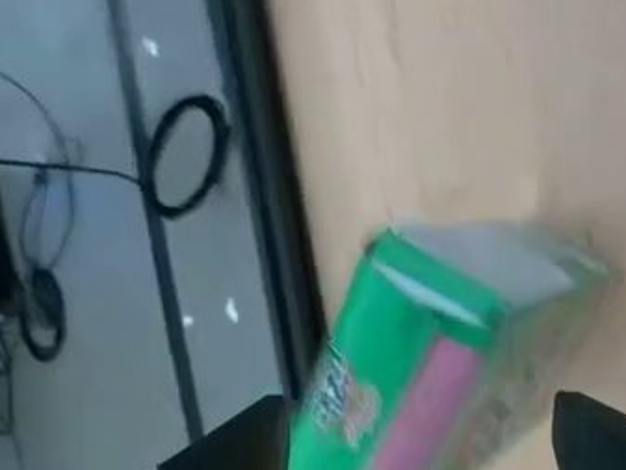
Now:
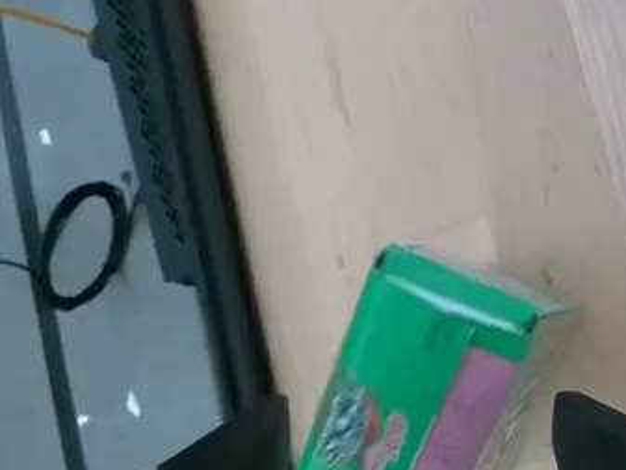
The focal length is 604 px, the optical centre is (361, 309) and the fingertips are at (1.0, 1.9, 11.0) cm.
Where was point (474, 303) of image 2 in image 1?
[448, 293]
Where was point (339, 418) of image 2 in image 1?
[328, 388]
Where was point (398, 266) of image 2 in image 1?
[385, 252]
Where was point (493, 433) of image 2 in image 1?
[465, 411]
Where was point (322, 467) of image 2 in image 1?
[315, 427]
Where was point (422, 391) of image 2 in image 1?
[393, 372]
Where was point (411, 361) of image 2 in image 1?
[386, 344]
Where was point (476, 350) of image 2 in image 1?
[444, 339]
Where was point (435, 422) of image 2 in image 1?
[404, 401]
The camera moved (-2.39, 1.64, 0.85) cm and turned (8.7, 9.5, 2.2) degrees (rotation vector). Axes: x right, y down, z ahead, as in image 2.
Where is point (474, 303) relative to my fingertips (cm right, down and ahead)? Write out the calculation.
Same point in image 1: (448, 293)
Lens distortion: small
With the camera's turn undone = (448, 293) rotated by (-8.7, -9.5, -2.2) degrees = (348, 384)
Shift in x = 348 - 474 = -126 px
Pixels from centre = 348 - 361 = -13 px
Depth = (focal length * move right - pixels from centre * move ahead) / shift = (604 * (-2.39) - (-13) * 0.85) / (-126) = (-1443.56 - (-11.05)) / (-126) = -1432.51 / (-126) = 11.4 cm
Right of the camera = (x - centre x) * depth / focal length = (474 - 361) * 11.4 / 604 = 2.1 cm
Down from the camera = (y - centre y) * depth / focal length = (303 - 309) * 11.4 / 604 = -0.1 cm
From the fingertips = (right, down, depth) - fingertips = (2.1, -0.1, 11.4) - (1.0, 1.9, 11.0) = (1.1, -2.0, 0.4) cm
Between the fingers? maybe
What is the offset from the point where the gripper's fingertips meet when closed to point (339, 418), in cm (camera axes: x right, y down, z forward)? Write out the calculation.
Same point in image 1: (328, 388)
Lens distortion: small
With the camera's turn undone = (328, 388) rotated by (-8.7, -9.5, -2.2) degrees = (228, 490)
Shift in x = 228 - 339 = -111 px
Pixels from centre = 228 - 361 = -133 px
Depth = (focal length * move right - pixels from centre * move ahead) / shift = (604 * (-2.39) - (-133) * 0.85) / (-111) = (-1443.56 - (-113.05)) / (-111) = -1330.51 / (-111) = 12.0 cm
Right of the camera = (x - centre x) * depth / focal length = (339 - 361) * 12.0 / 604 = -0.4 cm
Down from the camera = (y - centre y) * depth / focal length = (418 - 309) * 12.0 / 604 = 2.2 cm
From the fingertips = (right, down, depth) - fingertips = (-0.4, 2.2, 12.0) - (1.0, 1.9, 11.0) = (-1.4, 0.3, 1.0) cm
Between the fingers? maybe
